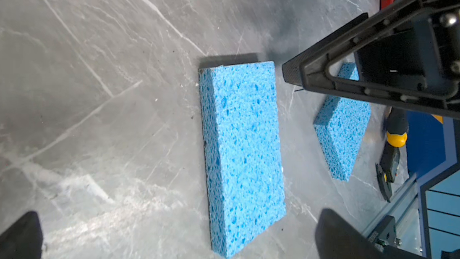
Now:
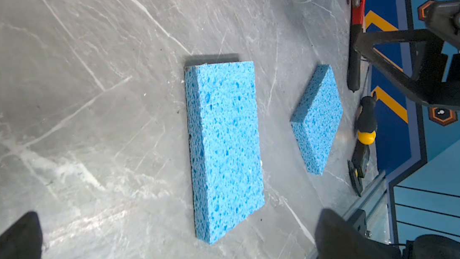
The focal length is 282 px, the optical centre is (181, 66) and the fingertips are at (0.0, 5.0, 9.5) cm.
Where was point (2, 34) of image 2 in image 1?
[2, 40]
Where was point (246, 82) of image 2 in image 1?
[265, 84]
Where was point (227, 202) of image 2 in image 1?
[245, 213]
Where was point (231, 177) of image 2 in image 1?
[249, 187]
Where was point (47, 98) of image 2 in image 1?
[51, 106]
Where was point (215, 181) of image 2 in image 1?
[232, 191]
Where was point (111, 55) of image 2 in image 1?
[120, 59]
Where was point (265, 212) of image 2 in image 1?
[286, 221]
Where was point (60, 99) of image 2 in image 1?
[65, 107]
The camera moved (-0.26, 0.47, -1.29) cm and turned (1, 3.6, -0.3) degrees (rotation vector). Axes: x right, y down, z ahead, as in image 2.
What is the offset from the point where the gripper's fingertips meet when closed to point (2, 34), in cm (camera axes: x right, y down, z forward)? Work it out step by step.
Match in image 1: (2, 40)
Lens distortion: small
With the camera's turn undone = (2, 40) rotated by (-1, -3.6, 0.3) degrees = (-23, 43)
Shift in x = -23 − 2 = -25 px
Pixels from centre = -23 − 181 = -204 px
Depth = (focal length × move right − pixels from centre × move ahead) / shift = (282 × (-0.26) − (-204) × (-1.29)) / (-25) = (-73.32 − 263.16) / (-25) = -336.48 / (-25) = 13.5 cm
Right of the camera = (x − centre x) × depth / focal length = (2 − 181) × 13.5 / 282 = -8.6 cm
Down from the camera = (y − centre y) × depth / focal length = (34 − 66) × 13.5 / 282 = -1.5 cm
Offset = (right, down, depth) − fingertips = (-8.6, -1.5, 13.5) − (0.0, 5.0, 9.5) = (-8.6, -6.5, 4.0) cm
Would the fingertips close on that exact spot? no
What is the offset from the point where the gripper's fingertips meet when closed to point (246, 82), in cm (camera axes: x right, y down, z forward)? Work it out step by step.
Match in image 1: (265, 84)
Lens distortion: small
With the camera's turn undone = (265, 84) rotated by (-1, -3.6, 0.3) degrees = (246, 89)
Shift in y = 89 − 82 = 7 px, too small to triangulate
Depth by eye ≈ 24.7 cm
Right of the camera = (x − centre x) × depth / focal length = (246 − 181) × 24.7 / 282 = 5.7 cm
Down from the camera = (y − centre y) × depth / focal length = (82 − 66) × 24.7 / 282 = 1.4 cm
Offset = (right, down, depth) − fingertips = (5.7, 1.4, 24.7) − (0.0, 5.0, 9.5) = (5.7, -3.6, 15.2) cm
Would the fingertips close on that exact spot? no
